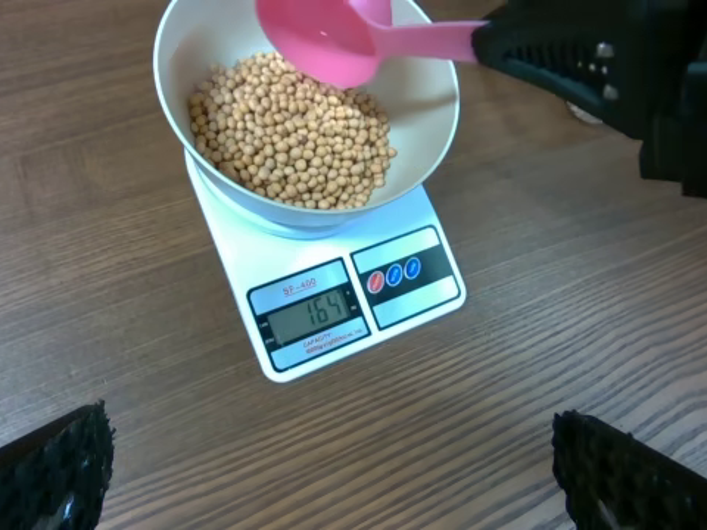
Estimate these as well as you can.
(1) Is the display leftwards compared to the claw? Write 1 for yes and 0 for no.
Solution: 1
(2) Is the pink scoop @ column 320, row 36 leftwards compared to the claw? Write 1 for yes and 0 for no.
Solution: 1
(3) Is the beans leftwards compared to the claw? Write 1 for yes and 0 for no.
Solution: 1
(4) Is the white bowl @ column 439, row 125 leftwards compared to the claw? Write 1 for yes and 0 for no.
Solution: 0
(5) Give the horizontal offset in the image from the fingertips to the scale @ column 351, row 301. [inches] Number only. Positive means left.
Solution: -0.2
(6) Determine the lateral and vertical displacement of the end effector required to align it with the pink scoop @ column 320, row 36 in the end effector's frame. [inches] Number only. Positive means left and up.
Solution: [0.5, 2.8]
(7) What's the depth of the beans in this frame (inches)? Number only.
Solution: 11.8
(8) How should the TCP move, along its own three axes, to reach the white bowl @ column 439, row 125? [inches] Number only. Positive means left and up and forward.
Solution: [-2.2, 0.9, 8.6]
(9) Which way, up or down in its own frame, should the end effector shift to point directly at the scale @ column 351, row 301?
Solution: down
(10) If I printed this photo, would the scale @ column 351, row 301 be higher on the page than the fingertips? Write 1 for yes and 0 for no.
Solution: 1
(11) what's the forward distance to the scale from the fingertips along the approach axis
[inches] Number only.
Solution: 8.0
